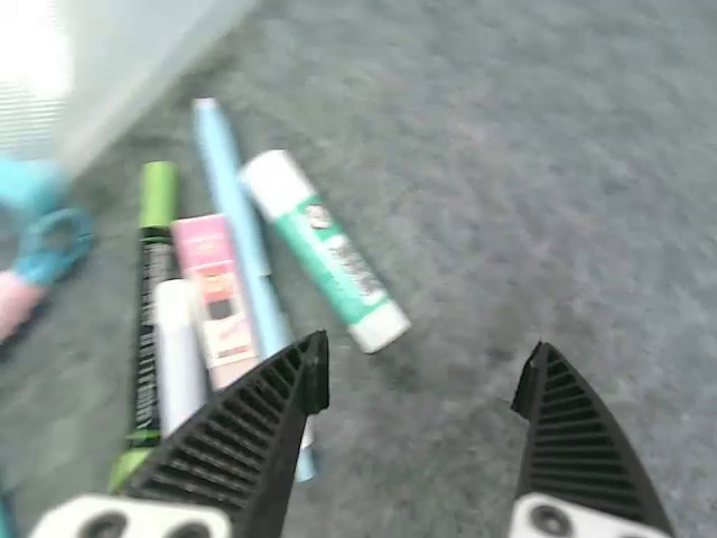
<question>How far from the camera would you say the spot at pixel <368, 354> is? Measure in inches.</question>
<answer>approximately 7.7 inches</answer>
<question>What's the 3D distance the spot at pixel <602, 354> to the spot at pixel <537, 279>? Measure in inches.</question>
<answer>approximately 1.7 inches</answer>
<question>How far back from the lens is the spot at pixel <133, 91>? Measure in inches.</question>
<answer>approximately 7.7 inches</answer>
<question>Ranking the spot at pixel <602, 354> and the spot at pixel <52, 112> by distance from the camera, which comes out farther?</question>
<answer>the spot at pixel <602, 354></answer>
<question>4 inches — is the spot at pixel <537, 279> closer than that to the camera? Reply YES or NO.</question>
<answer>NO</answer>
<question>Measure the straight-line distance from the spot at pixel <368, 354> to the spot at pixel <133, 91>. Measure in inches.</question>
<answer>approximately 5.3 inches</answer>
